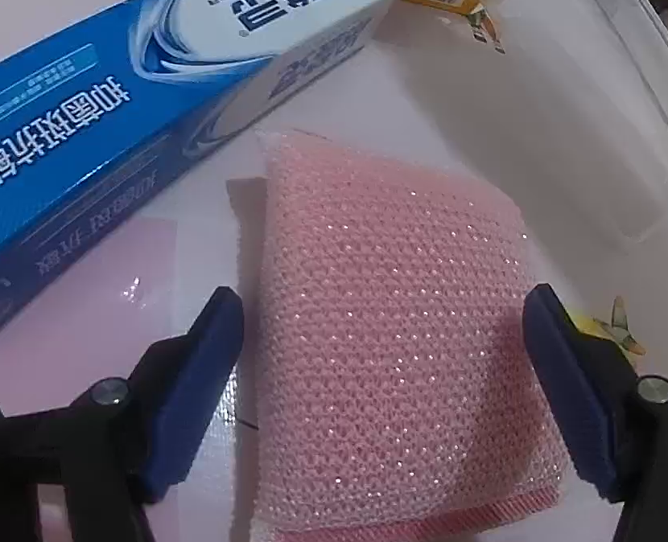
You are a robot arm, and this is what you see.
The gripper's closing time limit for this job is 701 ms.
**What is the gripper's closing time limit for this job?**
701 ms

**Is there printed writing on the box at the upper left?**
Yes, the box at the upper left has printed writing on it.

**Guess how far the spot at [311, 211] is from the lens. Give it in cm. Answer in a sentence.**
The spot at [311, 211] lies at roughly 11.7 centimetres from the camera.

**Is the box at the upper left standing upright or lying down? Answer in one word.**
Lying

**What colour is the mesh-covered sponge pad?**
The mesh-covered sponge pad is pink.

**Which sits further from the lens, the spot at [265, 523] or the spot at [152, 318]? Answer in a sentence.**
Comparing how far the spot at [152, 318] and the spot at [265, 523] are from the camera, the farther is the spot at [152, 318].

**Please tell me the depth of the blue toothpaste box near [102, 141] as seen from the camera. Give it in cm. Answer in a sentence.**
The depth at the blue toothpaste box near [102, 141] is 10.1 centimetres.

